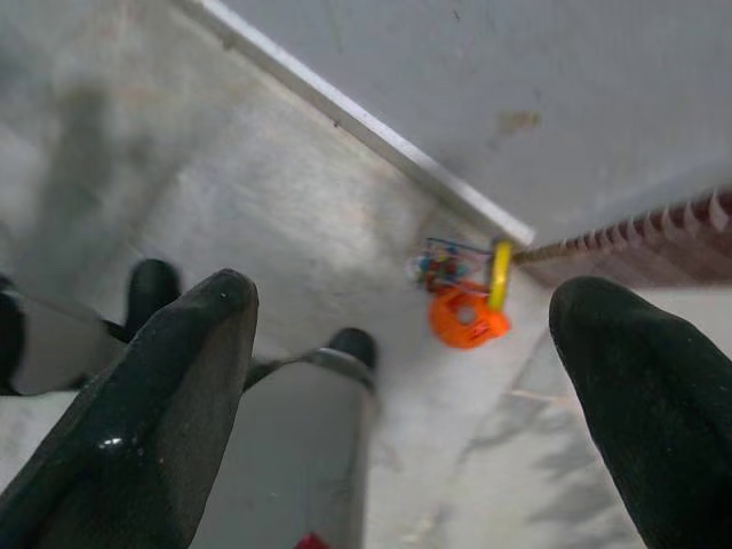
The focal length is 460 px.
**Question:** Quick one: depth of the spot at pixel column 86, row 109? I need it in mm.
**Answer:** 676

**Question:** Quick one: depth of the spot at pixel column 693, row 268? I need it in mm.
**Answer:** 279

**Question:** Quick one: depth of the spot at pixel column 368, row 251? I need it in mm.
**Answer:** 645

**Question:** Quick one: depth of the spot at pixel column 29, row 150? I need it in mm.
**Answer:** 679

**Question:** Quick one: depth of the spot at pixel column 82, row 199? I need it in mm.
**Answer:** 670

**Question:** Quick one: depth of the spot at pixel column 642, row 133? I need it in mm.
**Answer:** 244

